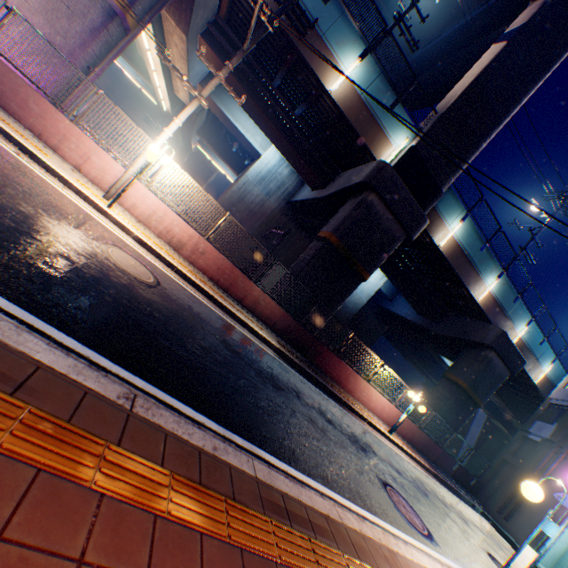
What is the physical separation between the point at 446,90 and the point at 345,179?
58.7 ft

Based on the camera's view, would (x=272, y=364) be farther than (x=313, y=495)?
Yes

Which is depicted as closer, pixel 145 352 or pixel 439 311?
pixel 145 352

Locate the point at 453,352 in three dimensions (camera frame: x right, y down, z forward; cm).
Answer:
(1252, 509, 2103)

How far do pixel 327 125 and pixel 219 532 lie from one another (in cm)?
1641

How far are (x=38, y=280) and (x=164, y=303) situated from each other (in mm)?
2485

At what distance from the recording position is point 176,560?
5.15ft

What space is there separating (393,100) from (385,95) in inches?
19.3

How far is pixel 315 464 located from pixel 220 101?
2153 cm

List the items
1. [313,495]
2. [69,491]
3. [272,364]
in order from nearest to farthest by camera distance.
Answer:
1. [69,491]
2. [313,495]
3. [272,364]

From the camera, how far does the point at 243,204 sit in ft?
69.0

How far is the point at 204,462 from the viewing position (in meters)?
2.37

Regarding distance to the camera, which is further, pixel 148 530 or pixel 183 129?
pixel 183 129

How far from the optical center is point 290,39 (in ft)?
37.9

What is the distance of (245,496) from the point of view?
7.89ft

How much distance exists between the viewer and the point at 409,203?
13977mm

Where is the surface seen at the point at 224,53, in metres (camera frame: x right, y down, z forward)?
(-2.93, -11.28, 13.91)

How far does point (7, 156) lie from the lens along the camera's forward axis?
5.71 metres

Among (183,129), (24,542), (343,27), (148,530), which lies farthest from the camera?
(183,129)

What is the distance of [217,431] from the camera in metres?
3.30

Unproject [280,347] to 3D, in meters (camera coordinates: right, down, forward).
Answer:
(-0.11, 2.26, 10.12)

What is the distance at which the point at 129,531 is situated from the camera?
151 centimetres

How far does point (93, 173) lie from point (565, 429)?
26625mm
